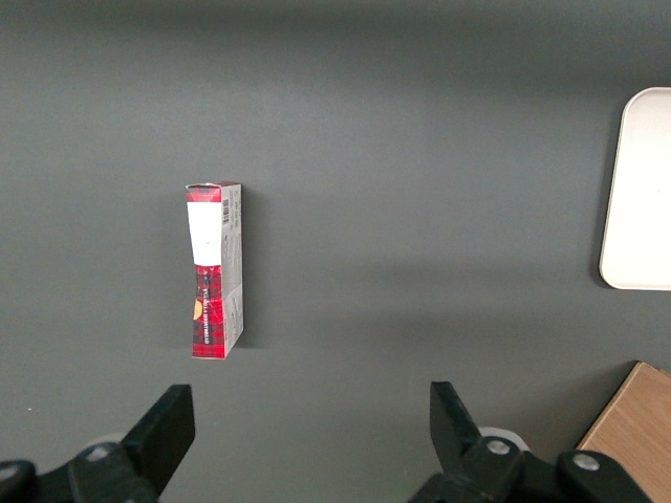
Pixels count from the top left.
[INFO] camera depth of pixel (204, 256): 44 centimeters
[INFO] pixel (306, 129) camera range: 51 centimeters
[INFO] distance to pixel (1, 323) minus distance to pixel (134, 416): -14 centimeters
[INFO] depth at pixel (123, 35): 48 centimeters
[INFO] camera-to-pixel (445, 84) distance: 50 centimeters
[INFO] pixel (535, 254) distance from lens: 54 centimeters
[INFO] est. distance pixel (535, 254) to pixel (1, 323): 67 centimeters
